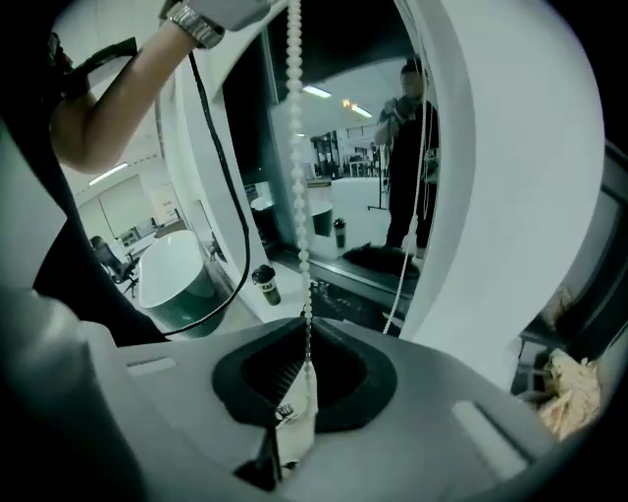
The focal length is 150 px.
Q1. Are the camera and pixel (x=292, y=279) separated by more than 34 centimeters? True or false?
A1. true

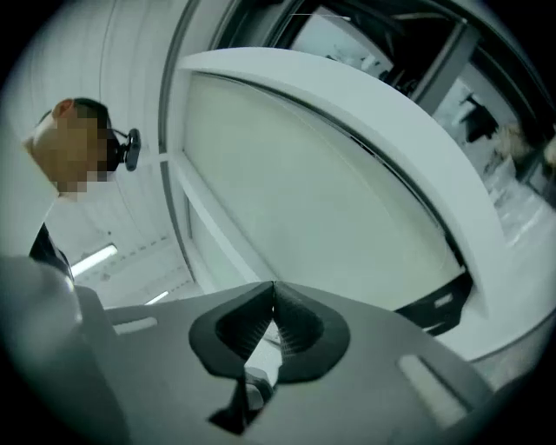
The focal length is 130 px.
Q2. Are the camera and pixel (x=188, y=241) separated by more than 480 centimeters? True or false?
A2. false

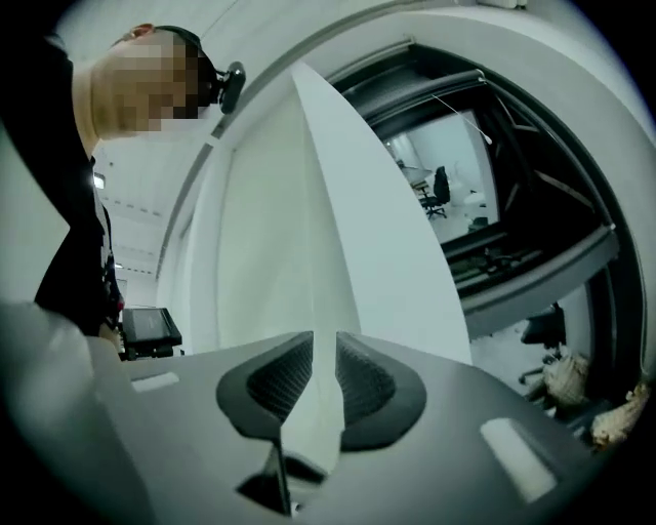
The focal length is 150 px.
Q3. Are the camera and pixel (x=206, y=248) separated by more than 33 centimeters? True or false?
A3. true

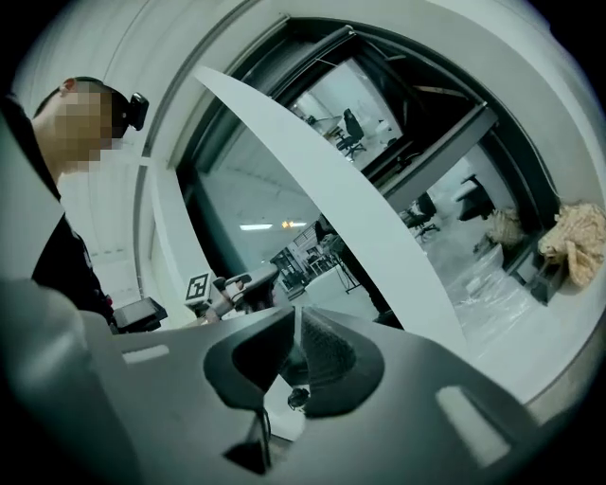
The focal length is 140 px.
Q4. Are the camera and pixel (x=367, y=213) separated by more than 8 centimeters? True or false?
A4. true

